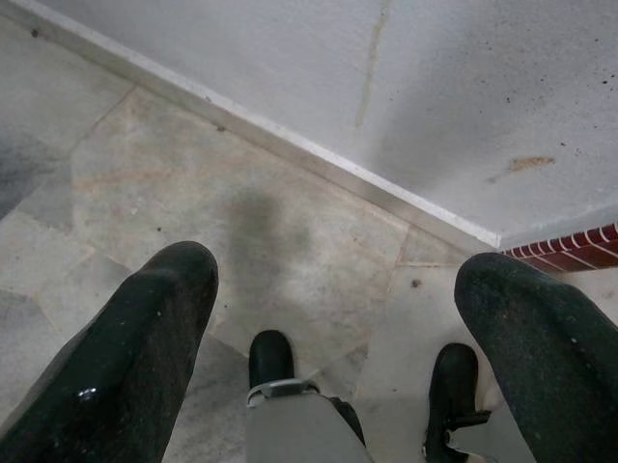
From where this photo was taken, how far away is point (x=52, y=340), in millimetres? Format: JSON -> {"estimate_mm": 634}
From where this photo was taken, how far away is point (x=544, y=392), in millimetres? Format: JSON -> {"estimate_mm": 69}
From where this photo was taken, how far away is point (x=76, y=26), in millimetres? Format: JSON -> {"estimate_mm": 652}
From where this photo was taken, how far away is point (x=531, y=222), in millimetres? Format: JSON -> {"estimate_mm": 499}
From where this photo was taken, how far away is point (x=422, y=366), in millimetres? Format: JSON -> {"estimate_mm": 647}
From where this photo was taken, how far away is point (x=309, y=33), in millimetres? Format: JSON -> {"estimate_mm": 375}
